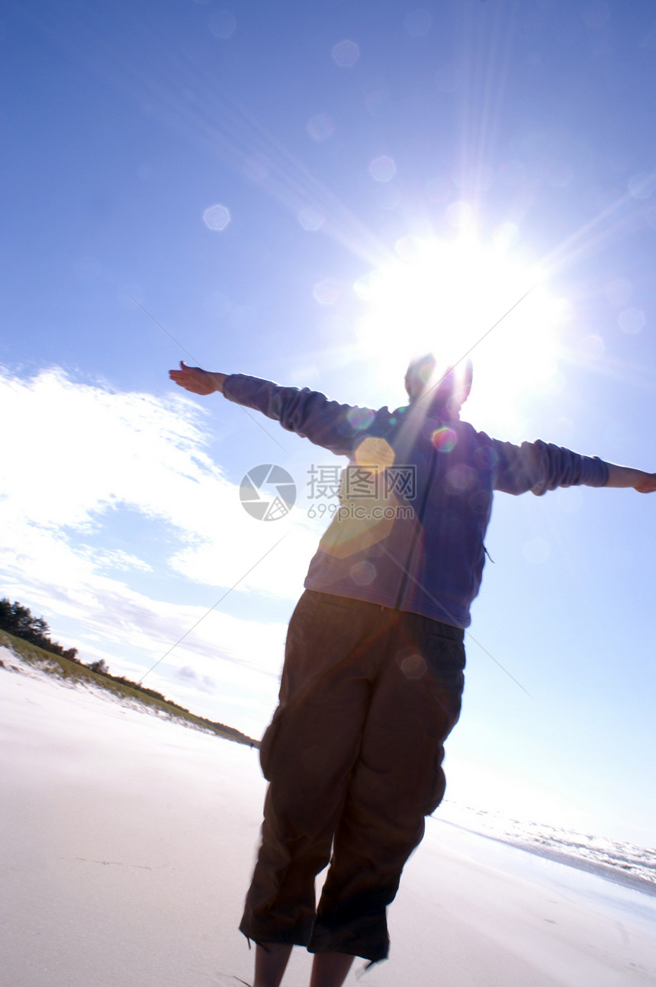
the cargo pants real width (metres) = 0.45
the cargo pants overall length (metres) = 0.86
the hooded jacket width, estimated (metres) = 0.59
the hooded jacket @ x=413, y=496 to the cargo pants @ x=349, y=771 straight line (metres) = 0.74
